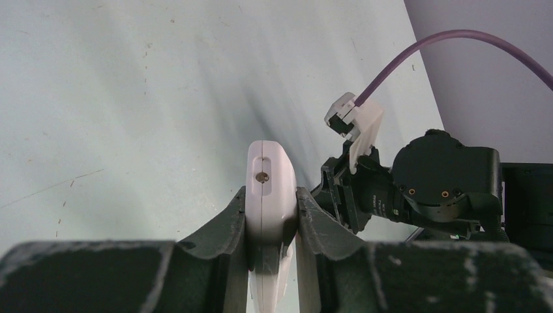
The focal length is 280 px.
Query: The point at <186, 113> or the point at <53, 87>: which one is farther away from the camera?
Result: the point at <186, 113>
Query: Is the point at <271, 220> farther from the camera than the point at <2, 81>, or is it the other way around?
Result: the point at <2, 81>
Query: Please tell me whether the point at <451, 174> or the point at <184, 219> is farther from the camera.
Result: the point at <184, 219>
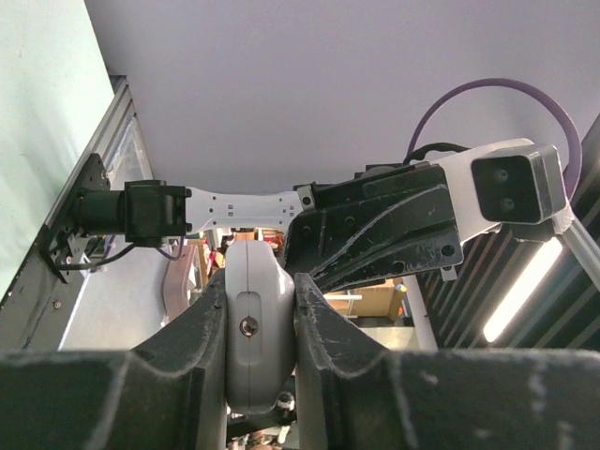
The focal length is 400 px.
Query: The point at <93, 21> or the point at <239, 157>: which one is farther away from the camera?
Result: the point at <239, 157>
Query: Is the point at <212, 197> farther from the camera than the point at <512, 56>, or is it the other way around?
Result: the point at <512, 56>
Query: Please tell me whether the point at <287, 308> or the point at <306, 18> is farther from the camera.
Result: the point at <306, 18>
